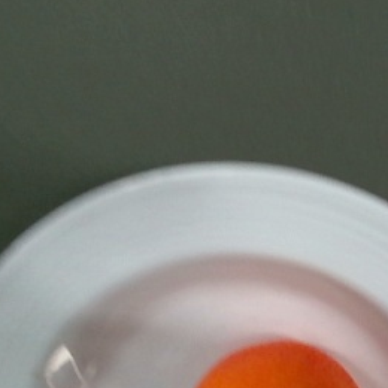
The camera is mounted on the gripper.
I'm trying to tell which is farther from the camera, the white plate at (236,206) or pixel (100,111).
pixel (100,111)
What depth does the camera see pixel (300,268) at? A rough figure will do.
20cm
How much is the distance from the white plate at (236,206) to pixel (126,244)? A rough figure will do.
4cm
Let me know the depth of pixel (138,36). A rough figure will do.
22cm
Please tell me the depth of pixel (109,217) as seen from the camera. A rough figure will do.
20cm
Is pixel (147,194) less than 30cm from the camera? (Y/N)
Y
